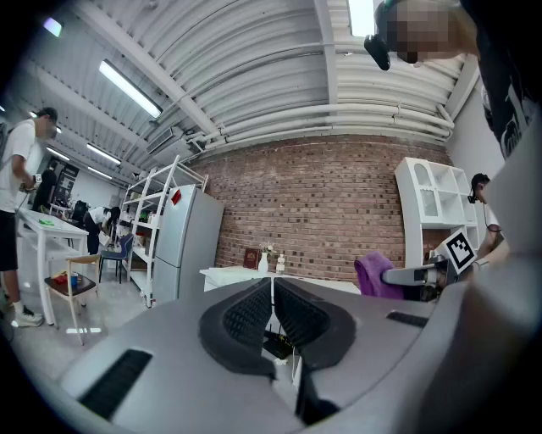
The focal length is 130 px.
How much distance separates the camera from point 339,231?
1209 mm

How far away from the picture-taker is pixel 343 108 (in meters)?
1.084

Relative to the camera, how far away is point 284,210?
1.466 m

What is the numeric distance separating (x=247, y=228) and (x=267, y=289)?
1.496 meters

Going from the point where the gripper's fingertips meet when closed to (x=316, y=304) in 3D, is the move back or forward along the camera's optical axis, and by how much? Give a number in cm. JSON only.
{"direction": "back", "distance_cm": 4.9}

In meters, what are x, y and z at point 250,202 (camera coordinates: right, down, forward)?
(-0.270, -0.181, 1.650)

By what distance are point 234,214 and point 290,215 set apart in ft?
2.475

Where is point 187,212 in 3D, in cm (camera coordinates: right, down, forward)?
(-82.5, -3.7, 113.9)

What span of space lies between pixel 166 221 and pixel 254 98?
6.548 feet

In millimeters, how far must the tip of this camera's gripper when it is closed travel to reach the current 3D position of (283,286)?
17

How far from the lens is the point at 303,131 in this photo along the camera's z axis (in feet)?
4.933

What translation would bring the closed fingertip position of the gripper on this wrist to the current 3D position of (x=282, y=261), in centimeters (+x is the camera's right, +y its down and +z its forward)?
(10.8, 40.4, 113.1)

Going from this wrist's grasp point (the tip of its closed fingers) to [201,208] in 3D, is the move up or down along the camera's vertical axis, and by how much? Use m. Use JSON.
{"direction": "up", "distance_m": 0.132}

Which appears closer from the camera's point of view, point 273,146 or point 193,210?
point 193,210

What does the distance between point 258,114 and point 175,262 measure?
90.21 inches

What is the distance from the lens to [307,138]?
1627 millimetres

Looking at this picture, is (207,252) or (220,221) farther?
(220,221)

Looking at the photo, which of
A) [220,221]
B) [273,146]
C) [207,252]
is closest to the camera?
[207,252]

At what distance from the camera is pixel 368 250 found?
3.486ft

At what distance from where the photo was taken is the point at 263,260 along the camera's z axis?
1.276 meters

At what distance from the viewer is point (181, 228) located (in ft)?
3.615

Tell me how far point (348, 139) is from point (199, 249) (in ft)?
7.628

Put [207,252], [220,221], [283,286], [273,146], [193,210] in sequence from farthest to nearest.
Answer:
[273,146] > [220,221] > [207,252] > [193,210] > [283,286]

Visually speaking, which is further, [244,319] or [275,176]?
[275,176]

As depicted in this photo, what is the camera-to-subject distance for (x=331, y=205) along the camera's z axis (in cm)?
130.3

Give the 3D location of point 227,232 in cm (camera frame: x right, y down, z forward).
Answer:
(-57.9, 22.2, 164.6)

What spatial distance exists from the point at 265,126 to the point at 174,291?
223.4 centimetres
